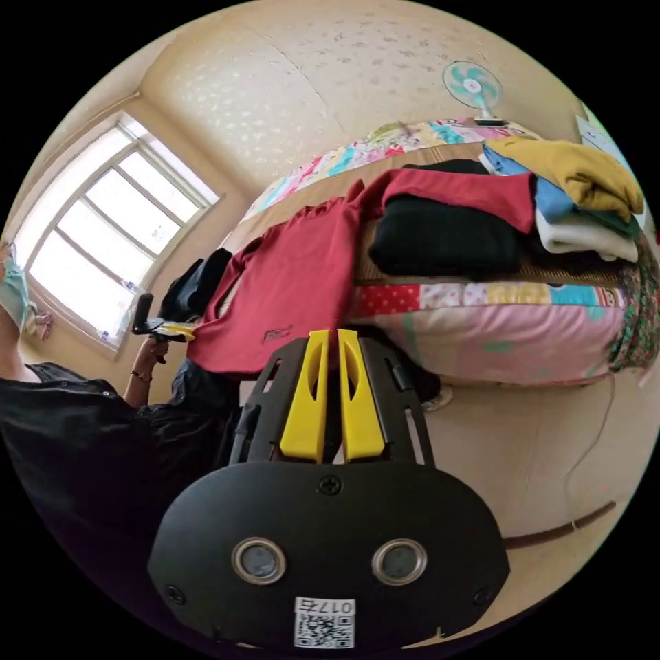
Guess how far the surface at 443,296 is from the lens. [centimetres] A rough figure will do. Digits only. 30
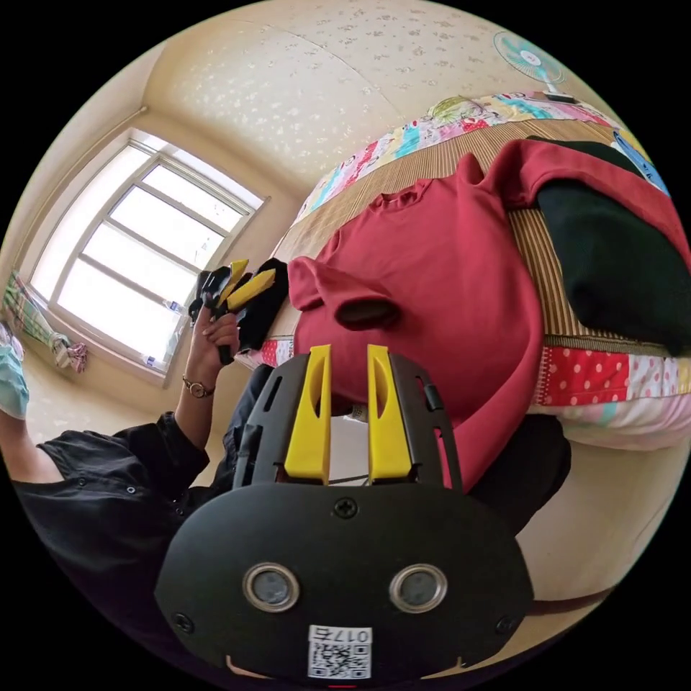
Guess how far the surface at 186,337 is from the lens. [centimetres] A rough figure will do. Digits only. 140
